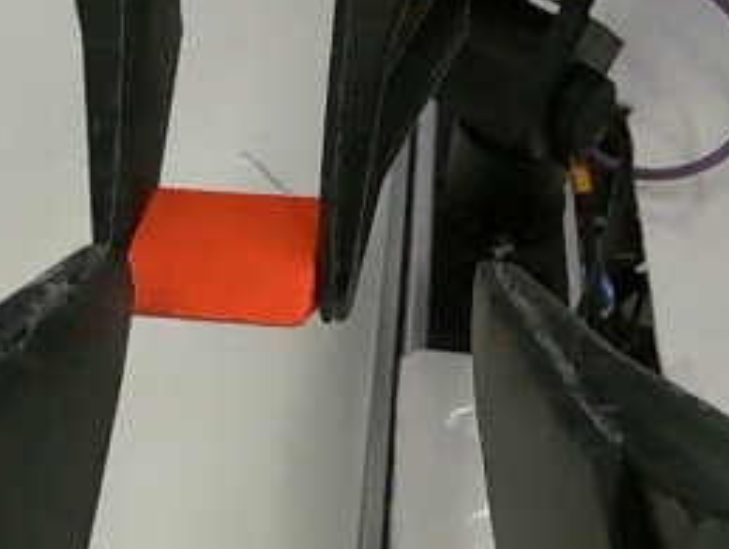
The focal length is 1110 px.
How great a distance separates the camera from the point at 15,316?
0.12 metres

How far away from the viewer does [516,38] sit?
0.48 meters

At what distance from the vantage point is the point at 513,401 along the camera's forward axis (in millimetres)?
116

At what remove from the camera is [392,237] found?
1.927 feet

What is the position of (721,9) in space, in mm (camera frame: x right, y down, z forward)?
(246, -182, 751)

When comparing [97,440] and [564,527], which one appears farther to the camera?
[97,440]

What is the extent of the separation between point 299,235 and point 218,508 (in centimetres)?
32.1

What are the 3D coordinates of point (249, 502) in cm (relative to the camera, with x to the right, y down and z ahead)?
(-4.9, 9.5, 47.9)

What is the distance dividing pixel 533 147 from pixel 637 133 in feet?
0.59

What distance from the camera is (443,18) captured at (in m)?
0.21

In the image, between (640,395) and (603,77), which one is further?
(603,77)

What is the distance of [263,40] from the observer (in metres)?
0.69

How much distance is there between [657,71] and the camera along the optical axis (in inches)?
27.59

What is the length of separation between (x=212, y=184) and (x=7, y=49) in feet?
0.57

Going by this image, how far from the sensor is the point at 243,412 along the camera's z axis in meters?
0.51

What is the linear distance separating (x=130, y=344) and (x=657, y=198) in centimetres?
30.4

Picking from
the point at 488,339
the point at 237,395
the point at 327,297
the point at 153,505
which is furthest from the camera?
the point at 237,395

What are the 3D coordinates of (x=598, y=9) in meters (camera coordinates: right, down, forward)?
(0.102, -0.115, 0.475)

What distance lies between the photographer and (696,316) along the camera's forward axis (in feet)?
1.88

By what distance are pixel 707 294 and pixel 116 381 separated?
0.48m

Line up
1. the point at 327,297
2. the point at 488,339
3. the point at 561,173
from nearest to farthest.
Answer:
the point at 488,339 → the point at 327,297 → the point at 561,173

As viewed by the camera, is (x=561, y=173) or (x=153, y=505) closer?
(x=153, y=505)

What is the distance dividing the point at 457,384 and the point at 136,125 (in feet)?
1.19
